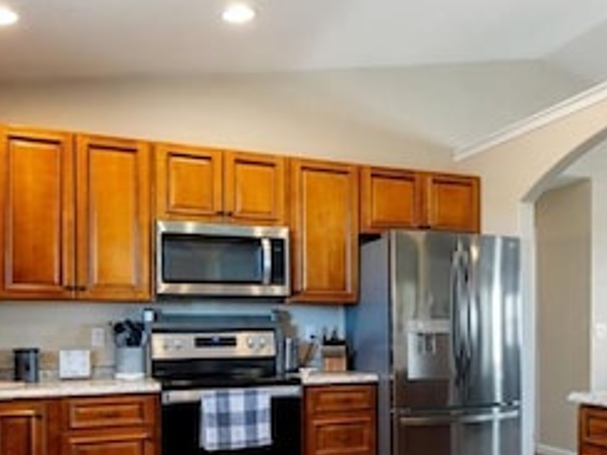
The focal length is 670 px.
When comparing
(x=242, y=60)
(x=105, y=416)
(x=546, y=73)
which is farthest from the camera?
(x=546, y=73)

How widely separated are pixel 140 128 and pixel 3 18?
40.3 inches

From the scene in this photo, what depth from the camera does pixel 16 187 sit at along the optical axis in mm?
3811

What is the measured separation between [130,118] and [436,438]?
8.65ft

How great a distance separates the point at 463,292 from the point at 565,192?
7.83 ft

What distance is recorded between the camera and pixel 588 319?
5.31 m

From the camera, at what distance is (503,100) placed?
5.21 metres

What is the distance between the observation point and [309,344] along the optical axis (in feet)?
14.3

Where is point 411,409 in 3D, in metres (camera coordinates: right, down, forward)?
(0.63, 1.05, 3.74)

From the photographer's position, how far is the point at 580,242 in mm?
5512

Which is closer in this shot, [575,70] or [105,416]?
[105,416]

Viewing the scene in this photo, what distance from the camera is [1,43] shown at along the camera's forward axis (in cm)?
378

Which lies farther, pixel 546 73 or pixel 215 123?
pixel 546 73

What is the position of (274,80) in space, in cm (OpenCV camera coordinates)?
(-14, -92, 472)

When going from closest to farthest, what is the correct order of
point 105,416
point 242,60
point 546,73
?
point 105,416, point 242,60, point 546,73

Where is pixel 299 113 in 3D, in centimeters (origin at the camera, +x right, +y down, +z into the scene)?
(2, -72, 472)

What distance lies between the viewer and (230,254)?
13.2ft

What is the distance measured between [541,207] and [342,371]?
295 centimetres

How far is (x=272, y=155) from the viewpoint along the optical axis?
13.9 ft

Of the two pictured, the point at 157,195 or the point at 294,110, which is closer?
the point at 157,195

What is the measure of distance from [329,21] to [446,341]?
1892 millimetres

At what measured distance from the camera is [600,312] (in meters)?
5.30

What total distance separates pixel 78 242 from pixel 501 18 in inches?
110
